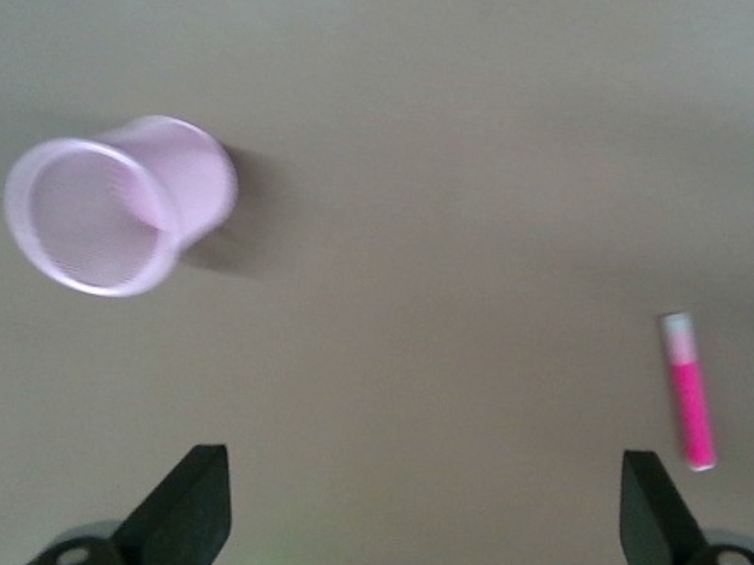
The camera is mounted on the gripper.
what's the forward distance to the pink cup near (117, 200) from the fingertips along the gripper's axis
29.2 centimetres in the pointing direction.
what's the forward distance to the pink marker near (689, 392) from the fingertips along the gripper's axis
31.8 centimetres in the pointing direction.
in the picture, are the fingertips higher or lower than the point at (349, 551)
In the picture, the fingertips appear higher than the point at (349, 551).
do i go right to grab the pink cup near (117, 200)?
no
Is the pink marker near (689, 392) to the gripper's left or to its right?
I'm going with right.
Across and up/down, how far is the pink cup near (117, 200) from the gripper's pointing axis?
The in-plane displacement from the gripper axis to the pink cup near (117, 200) amounts to 22.7 centimetres to the left and 6.3 centimetres up.
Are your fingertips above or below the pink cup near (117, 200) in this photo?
The fingertips appear below the pink cup near (117, 200) in the photo.
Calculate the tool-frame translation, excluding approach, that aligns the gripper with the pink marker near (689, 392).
It's 17.3 centimetres to the right and 7.8 centimetres down.
